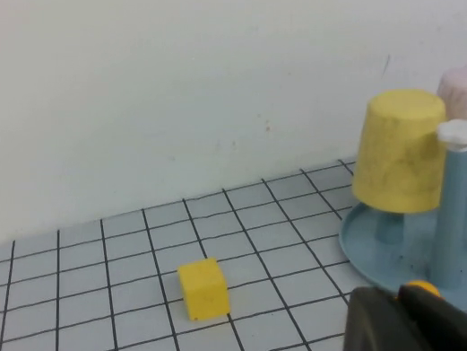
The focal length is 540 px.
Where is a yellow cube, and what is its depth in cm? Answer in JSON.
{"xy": [203, 281], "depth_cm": 45.2}
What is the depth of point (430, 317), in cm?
9.8
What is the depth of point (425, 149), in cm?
41.6
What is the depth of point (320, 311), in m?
0.453
